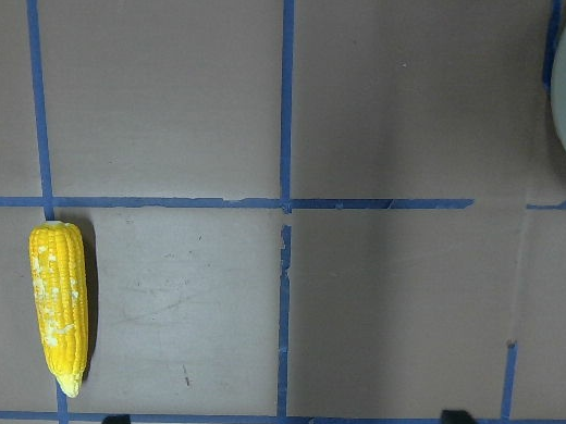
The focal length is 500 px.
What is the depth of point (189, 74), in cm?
47.3
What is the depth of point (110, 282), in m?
0.52
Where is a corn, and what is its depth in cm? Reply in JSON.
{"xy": [57, 253], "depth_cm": 46.2}
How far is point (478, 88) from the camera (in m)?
0.47
